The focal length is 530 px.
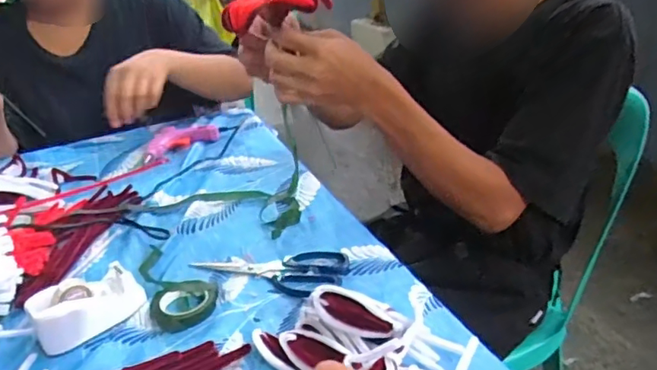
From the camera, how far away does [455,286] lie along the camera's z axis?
2.767ft

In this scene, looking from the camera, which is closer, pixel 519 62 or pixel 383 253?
pixel 383 253

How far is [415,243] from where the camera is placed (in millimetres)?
914

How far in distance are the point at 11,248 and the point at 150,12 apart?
0.787 m

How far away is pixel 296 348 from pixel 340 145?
2145 mm

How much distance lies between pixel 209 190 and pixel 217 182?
0.096 feet

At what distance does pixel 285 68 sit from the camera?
1.905 ft

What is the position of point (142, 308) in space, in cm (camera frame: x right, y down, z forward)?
(-18.6, 12.4, 53.5)

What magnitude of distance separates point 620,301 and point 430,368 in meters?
1.309

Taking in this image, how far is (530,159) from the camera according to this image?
73.1cm

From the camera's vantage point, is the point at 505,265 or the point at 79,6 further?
the point at 79,6

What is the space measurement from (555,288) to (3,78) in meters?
1.178

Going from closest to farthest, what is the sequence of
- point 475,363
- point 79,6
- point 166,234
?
1. point 475,363
2. point 166,234
3. point 79,6

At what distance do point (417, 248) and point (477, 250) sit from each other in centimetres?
11.9

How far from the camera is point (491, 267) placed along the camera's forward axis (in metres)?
0.801

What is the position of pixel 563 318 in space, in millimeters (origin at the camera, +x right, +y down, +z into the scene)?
(394, 224, 897)

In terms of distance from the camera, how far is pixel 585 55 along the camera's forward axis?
2.264 feet

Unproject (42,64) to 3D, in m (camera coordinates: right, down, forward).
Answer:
(-0.609, -0.256, 1.131)

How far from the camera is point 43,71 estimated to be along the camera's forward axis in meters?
1.140

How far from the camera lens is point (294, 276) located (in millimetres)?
574

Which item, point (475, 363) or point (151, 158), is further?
point (151, 158)

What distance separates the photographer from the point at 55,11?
1006 mm

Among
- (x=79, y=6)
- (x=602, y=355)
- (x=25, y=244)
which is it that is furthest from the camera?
(x=602, y=355)
